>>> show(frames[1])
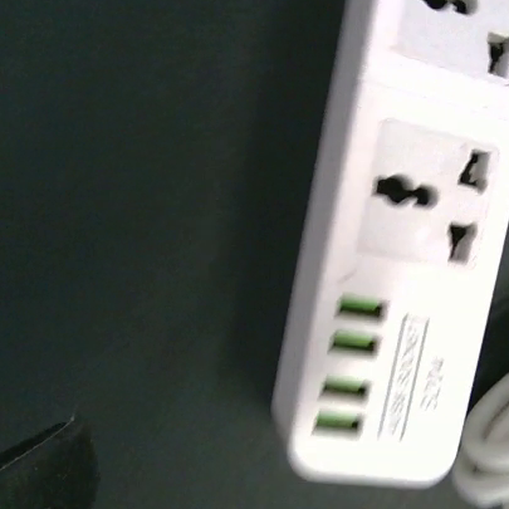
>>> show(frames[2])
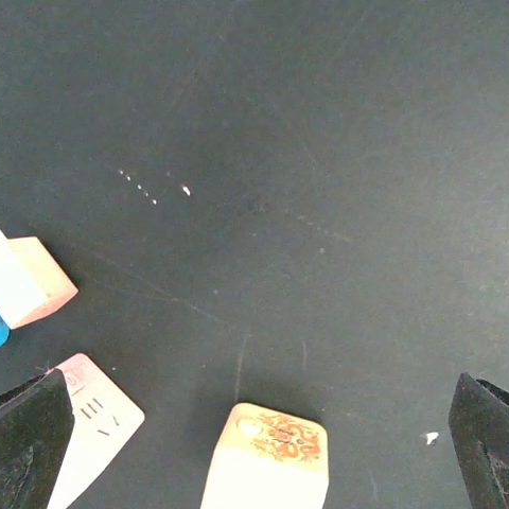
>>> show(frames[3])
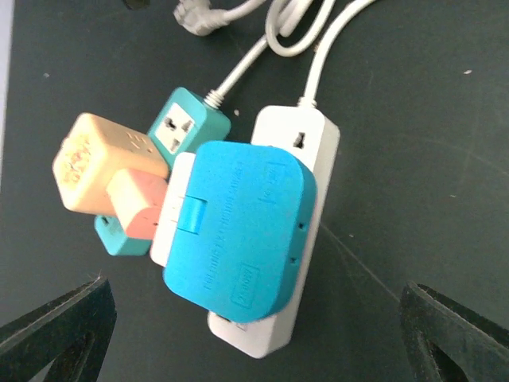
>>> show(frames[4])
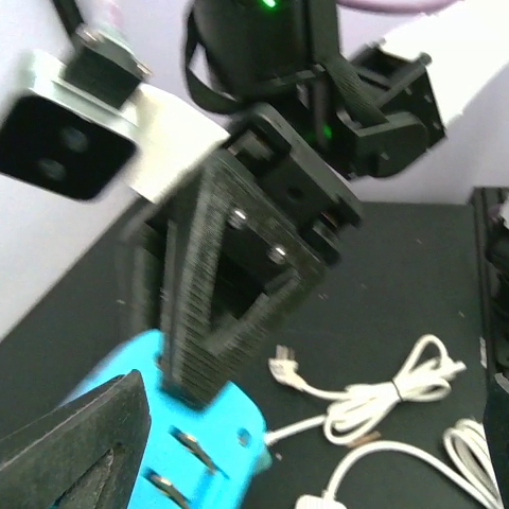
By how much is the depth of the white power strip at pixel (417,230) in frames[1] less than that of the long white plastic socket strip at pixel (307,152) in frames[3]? 6.5 cm.
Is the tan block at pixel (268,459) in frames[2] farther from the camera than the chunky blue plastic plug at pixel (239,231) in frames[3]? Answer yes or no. Yes.
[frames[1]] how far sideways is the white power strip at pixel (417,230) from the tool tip Right 2.5 cm.
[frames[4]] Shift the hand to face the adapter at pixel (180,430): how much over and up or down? Left 3.8 cm / down 2.2 cm.
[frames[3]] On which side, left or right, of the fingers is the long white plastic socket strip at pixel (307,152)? Right.
